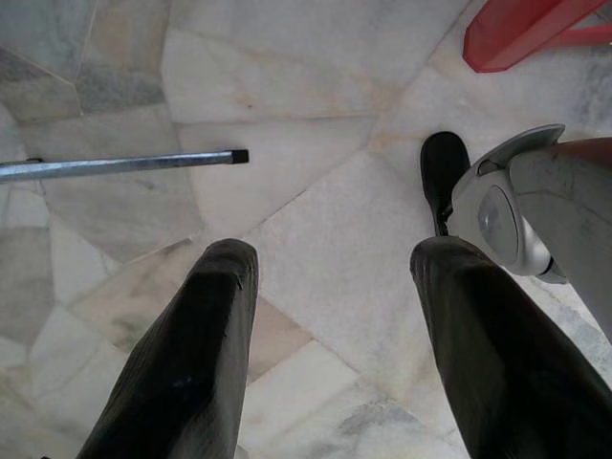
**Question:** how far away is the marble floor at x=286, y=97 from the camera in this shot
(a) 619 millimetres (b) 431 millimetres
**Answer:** (a)

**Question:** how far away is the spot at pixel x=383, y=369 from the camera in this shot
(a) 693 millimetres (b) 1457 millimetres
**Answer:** (a)

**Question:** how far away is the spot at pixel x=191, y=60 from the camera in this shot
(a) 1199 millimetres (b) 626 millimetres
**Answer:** (b)

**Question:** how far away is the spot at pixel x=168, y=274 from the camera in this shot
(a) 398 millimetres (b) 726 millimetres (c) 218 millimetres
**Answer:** (b)

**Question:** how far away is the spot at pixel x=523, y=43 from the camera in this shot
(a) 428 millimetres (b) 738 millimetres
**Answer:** (a)

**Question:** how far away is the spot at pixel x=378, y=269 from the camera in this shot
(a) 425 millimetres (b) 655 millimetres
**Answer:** (b)

